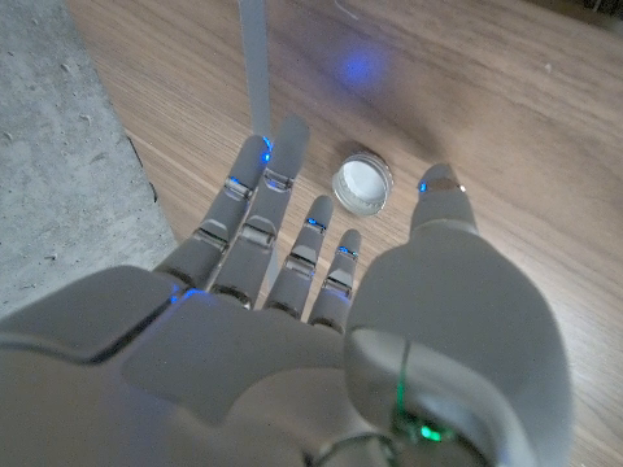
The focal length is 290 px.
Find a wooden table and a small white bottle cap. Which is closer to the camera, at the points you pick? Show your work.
Wooden table: at (596, 195), depth ≈ 12.6 cm
Small white bottle cap: at (362, 184), depth ≈ 18.8 cm
Comparison: 12.6 < 18.8
Closer: wooden table
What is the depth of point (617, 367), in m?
0.176
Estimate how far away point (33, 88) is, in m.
0.267
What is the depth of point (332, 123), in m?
0.178
